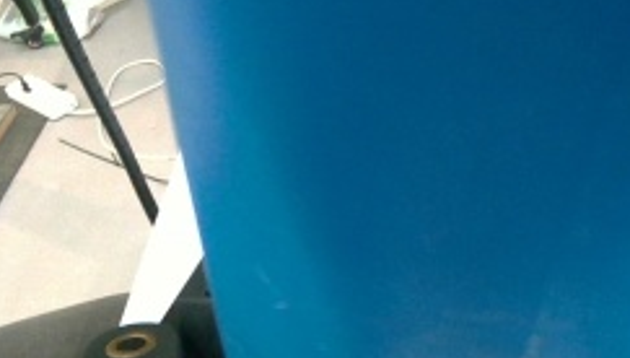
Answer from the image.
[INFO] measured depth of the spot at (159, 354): 3.0 inches.
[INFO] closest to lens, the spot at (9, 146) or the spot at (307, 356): The spot at (307, 356).
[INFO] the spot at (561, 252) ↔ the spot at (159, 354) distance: 2.1 inches.
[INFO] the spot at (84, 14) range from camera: 74.3 inches.
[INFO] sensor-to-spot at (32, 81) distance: 67.2 inches.
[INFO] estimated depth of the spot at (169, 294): 13.8 inches.
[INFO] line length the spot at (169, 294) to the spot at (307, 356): 12.2 inches.
